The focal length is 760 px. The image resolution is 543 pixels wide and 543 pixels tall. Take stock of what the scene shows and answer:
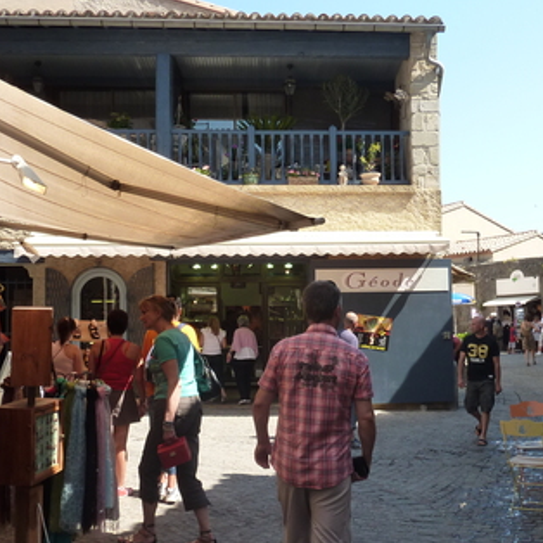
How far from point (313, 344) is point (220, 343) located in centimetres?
1063

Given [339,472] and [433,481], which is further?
[433,481]

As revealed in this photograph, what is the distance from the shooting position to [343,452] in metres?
3.45

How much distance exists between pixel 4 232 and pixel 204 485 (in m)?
7.84

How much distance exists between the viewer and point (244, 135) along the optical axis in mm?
14401

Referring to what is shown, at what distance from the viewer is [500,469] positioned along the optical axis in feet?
25.7

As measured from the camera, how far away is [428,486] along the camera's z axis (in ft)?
23.5

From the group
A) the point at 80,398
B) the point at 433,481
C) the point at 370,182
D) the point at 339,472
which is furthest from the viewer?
the point at 370,182

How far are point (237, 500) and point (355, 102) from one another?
9.73m

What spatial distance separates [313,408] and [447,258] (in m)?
9.93

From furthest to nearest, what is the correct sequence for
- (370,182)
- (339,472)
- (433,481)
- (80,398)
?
(370,182) → (433,481) → (80,398) → (339,472)

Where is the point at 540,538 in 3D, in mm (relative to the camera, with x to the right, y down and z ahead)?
(1975, 1964, 5345)

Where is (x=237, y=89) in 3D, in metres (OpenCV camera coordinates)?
(-0.67, -3.74, 15.87)

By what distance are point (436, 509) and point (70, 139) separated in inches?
165

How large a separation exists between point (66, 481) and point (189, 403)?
994 mm

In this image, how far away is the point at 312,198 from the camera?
540 inches

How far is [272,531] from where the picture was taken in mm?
5676

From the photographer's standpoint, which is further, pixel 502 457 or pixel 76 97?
pixel 76 97

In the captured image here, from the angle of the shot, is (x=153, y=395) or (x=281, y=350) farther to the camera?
(x=153, y=395)

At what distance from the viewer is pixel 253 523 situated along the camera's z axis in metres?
5.93

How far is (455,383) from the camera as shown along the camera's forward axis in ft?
41.7

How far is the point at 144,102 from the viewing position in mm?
15950

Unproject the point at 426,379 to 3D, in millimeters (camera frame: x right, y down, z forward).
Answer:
(2647, 1848, 12706)
